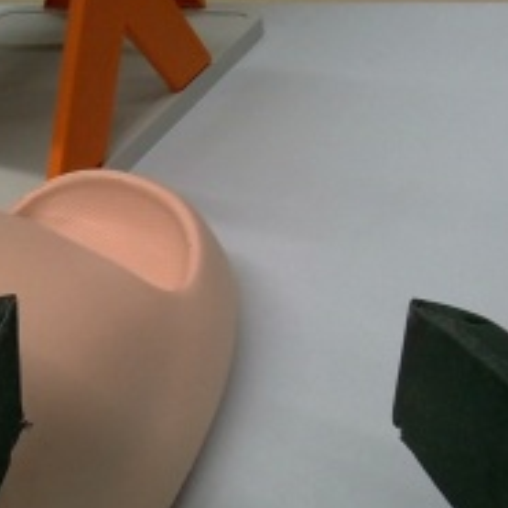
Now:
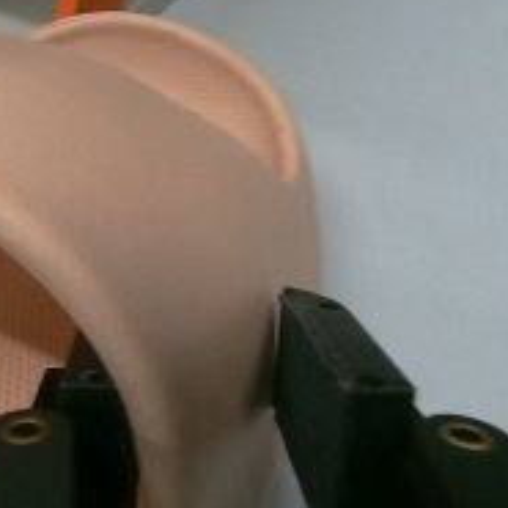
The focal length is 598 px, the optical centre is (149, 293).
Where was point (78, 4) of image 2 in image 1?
[62, 165]
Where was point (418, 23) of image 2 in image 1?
[373, 132]
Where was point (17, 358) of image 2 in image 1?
out of view
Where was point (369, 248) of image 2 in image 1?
[297, 338]
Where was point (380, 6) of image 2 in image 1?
[341, 121]
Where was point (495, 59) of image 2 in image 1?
[440, 155]
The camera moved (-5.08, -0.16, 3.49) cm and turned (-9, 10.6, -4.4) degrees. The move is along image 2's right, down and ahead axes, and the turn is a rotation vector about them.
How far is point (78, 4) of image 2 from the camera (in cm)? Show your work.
Match in image 1: (62, 165)
Lens distortion: small
With the camera's turn undone = (62, 165) rotated by (9, -10.6, 4.4) degrees = (-48, 42)
Disparity in x = -48 - 78 = -126 px
Pixels from centre = -48 - 149 = -197 px
Depth = (focal length × move right - pixels from centre × move ahead) / disparity = (598 × (-5.08) - (-197) × 3.49) / (-126) = (-3037.84 - (-687.53)) / (-126) = -2350.31 / (-126) = 18.7 cm
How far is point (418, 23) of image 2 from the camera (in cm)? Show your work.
Match in image 1: (373, 132)
Lens distortion: small
With the camera's turn undone = (373, 132) rotated by (9, -10.6, 4.4) degrees = (277, 51)
Disparity in x = 277 - 418 = -141 px
Pixels from centre = 277 - 149 = 128 px
Depth = (focal length × move right - pixels from centre × move ahead) / disparity = (598 × (-5.08) - 128 × 3.49) / (-141) = (-3037.84 - 446.72) / (-141) = -3484.56 / (-141) = 24.7 cm
